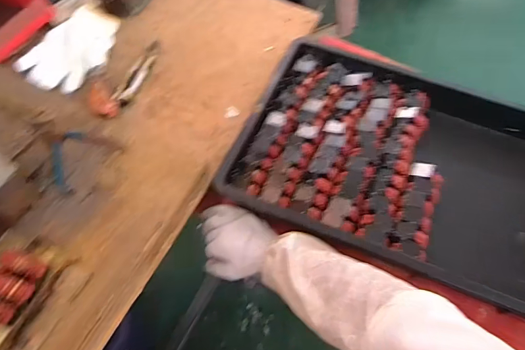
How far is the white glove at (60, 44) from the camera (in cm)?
74.9
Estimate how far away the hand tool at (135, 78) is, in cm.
71.4
